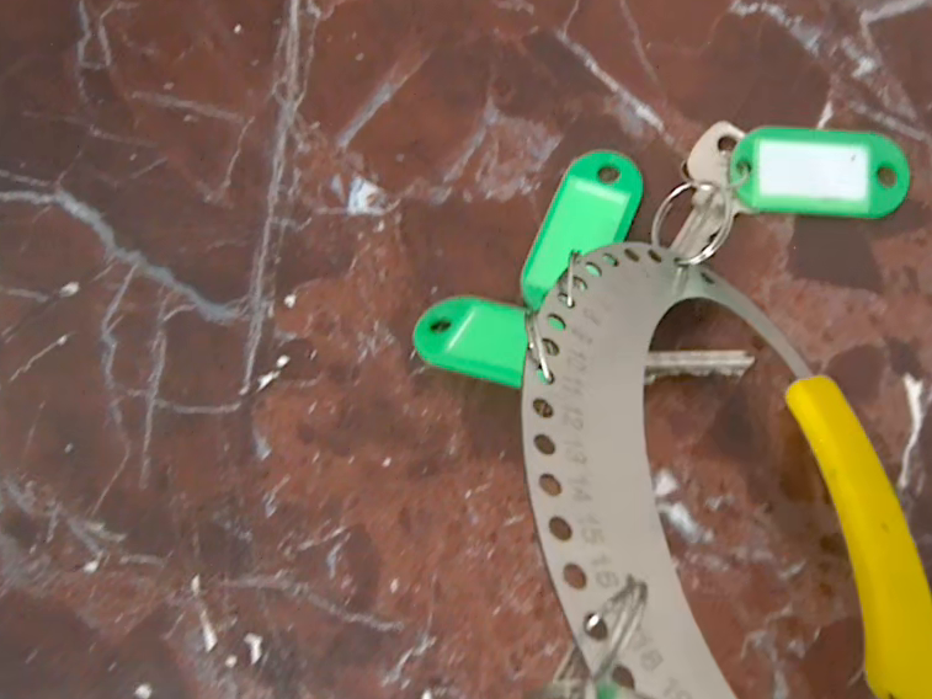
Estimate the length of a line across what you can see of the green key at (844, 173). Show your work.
Physical size ≈ 5.0 cm
Endpoints: (731, 167), (909, 178)
Size in pixels = √((909 - 731)² + (178 - 167)²) = 178 px
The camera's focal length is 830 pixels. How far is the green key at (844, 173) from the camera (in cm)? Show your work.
Depth = focal length · physical size / size in pixels = 830 · 5.0 / 178 = 23.3 cm
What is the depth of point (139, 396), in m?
0.210
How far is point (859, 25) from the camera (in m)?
0.247
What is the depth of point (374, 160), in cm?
23.2
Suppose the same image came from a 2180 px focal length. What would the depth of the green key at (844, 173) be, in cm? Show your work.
Depth = focal length · physical size / size in pixels = 2180 · 5.0 / 178 = 61.2 cm
